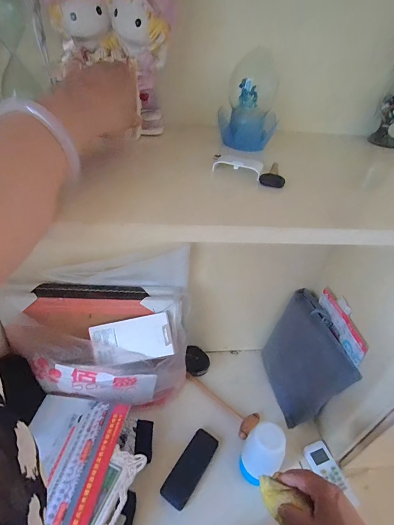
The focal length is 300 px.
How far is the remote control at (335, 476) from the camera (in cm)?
65.3
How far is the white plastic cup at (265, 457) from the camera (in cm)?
60.3
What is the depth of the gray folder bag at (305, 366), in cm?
74.1
